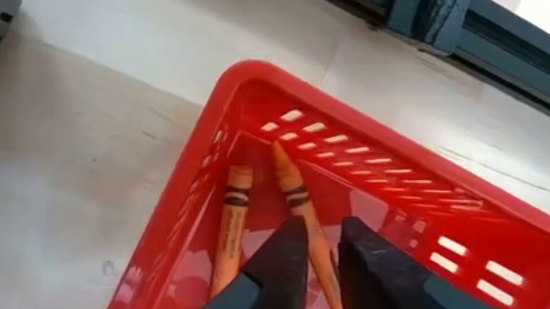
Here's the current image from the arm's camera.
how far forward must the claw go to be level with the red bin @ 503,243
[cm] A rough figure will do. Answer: 3 cm
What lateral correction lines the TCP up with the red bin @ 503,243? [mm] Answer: right 61 mm
